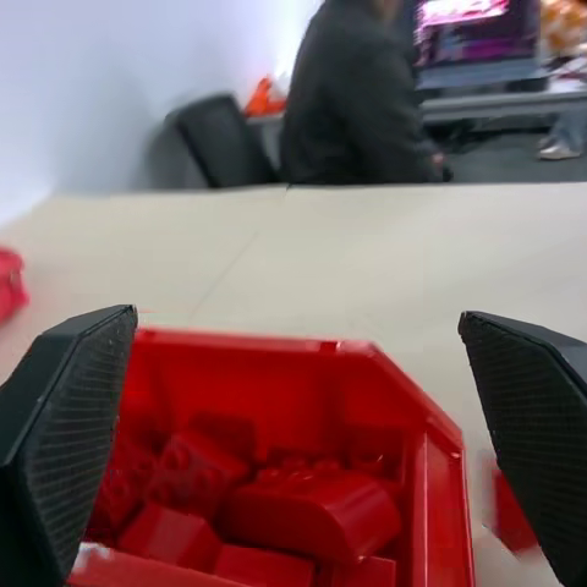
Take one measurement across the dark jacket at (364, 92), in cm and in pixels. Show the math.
Physical size: about 23.8 cm
Edge pixels: (290, 92), (416, 92)
Size in pixels = 416 - 290 = 126 px
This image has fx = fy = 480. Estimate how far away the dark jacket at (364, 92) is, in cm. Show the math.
Distance = focal length * physical size / size in pixels = 480 * 23.8 / 126 = 90.7 cm
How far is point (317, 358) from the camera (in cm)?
21.1
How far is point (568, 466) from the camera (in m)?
0.068
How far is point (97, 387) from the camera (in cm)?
8.0
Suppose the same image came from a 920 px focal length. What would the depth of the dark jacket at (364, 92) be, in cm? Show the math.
Distance = focal length * physical size / size in pixels = 920 * 23.8 / 126 = 173.8 cm
